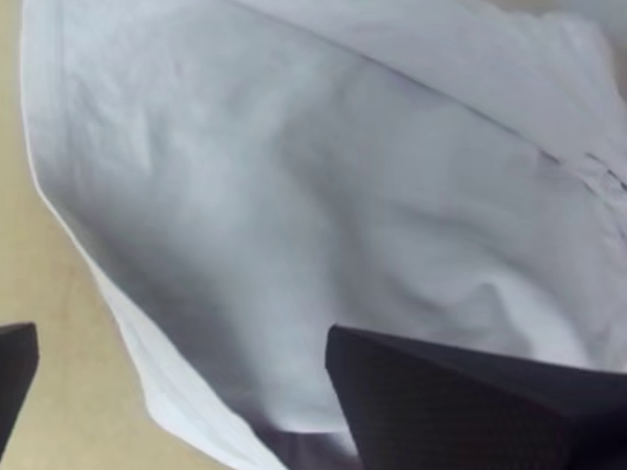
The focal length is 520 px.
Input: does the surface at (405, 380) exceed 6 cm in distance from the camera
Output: Yes
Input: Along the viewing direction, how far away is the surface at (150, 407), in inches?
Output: 6.5 in
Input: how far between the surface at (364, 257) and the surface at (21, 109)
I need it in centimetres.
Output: 15.2 cm
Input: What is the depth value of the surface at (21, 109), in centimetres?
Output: 17.8 cm
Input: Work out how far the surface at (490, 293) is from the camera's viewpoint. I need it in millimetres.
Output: 228 mm
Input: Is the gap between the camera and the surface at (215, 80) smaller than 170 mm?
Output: No
